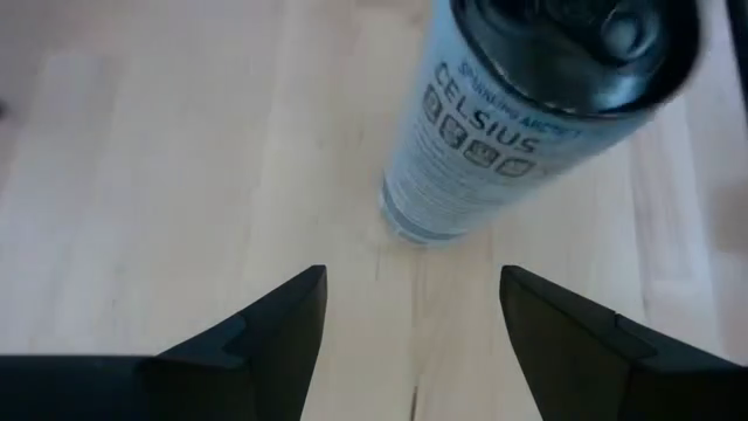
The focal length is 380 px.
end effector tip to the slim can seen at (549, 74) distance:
2.5 inches.
